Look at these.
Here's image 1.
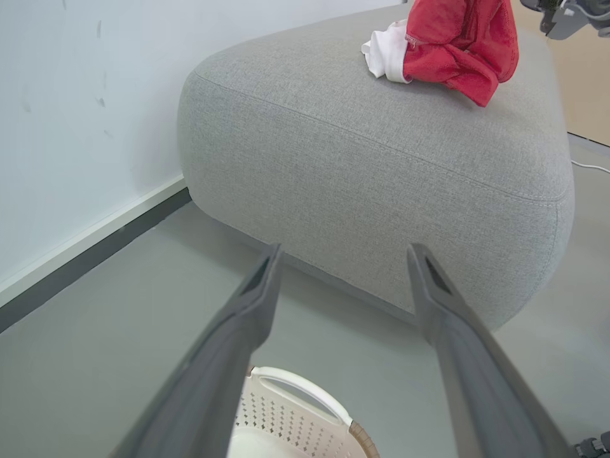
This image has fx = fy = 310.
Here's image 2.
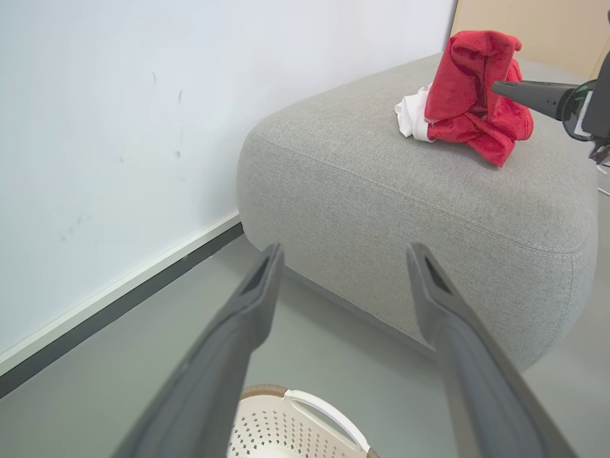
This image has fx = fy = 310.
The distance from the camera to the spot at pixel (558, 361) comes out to 19.4 inches.
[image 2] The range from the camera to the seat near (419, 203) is 14.7 inches.
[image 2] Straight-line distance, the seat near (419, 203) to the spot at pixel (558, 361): 17.6 inches.
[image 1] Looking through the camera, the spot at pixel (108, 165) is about 20.8 inches away.
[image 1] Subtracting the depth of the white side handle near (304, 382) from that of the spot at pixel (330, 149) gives 2.5 inches.
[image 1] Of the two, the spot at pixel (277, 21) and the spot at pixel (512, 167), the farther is the spot at pixel (277, 21).
